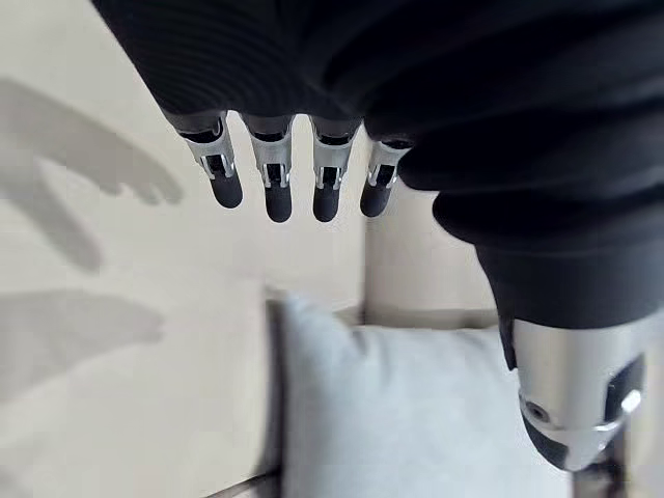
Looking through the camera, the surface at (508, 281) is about 0.074 m away.
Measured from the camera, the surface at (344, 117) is 0.087 m away.
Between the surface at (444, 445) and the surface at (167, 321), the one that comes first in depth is the surface at (167, 321).
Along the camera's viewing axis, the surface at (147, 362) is 0.211 m out.
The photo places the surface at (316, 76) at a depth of 0.060 m.
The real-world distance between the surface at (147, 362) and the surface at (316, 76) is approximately 0.221 m.
